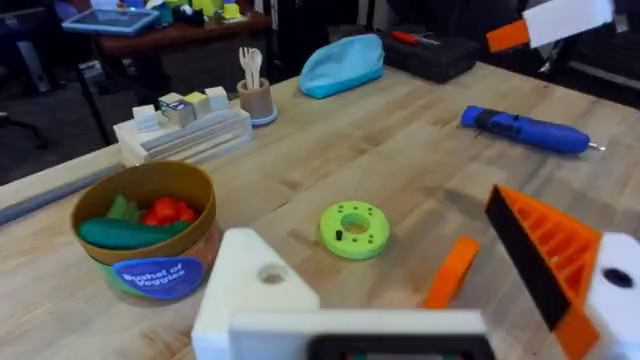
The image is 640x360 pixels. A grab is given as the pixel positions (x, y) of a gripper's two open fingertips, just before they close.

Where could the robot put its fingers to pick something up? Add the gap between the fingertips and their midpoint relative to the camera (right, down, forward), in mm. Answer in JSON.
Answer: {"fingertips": [[334, 266], [353, 226]], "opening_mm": 69, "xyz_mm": [34, 76, 448]}

